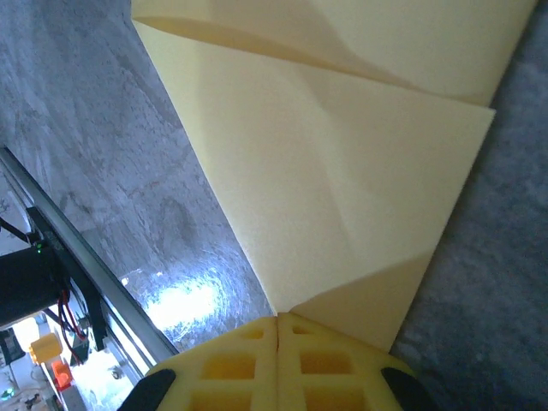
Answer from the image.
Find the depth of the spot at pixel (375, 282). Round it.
Approx. 7 centimeters
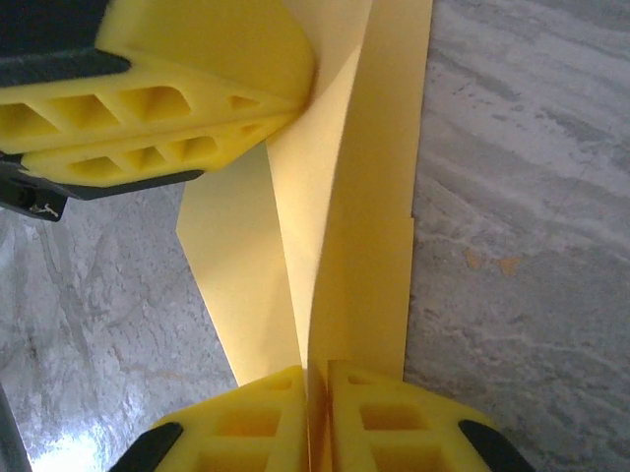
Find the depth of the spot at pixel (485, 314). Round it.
Approx. 8 centimeters
